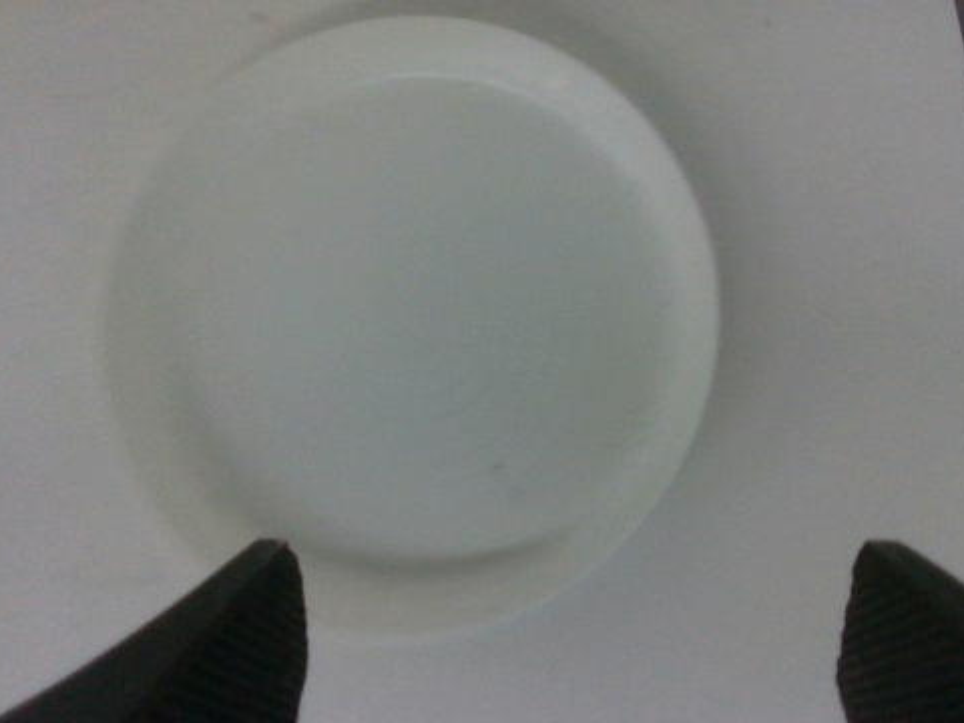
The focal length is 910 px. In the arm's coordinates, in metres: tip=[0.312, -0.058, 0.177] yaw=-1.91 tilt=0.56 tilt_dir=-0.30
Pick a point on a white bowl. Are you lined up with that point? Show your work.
White bowl: pixel (412, 330)
Where the gripper would land: (557, 579)
Error right in the picture ≈ -0.045 m
Error up in the picture ≈ 0.077 m
Picture right, in the arm's axes = (cos(yaw), sin(yaw)) = (cos(-1.91), sin(-1.91)) = (-0.333, -0.943)
Picture up, in the arm's axes = (-sin(yaw), cos(yaw)) = (0.943, -0.333)
Move = error right · picture right + error up · picture up = -0.045 · (-0.333, -0.943) + 0.077 · (0.943, -0.333) = (0.088, 0.017) m
Goal = tip + move = (0.312, -0.058) + (0.088, 0.017) = (0.400, -0.041) m
Distance to move = √(0.088² + 0.017²) = 0.090 m
Lined up (within 0.02 m)? 0.090 ≥ 0.02, so no
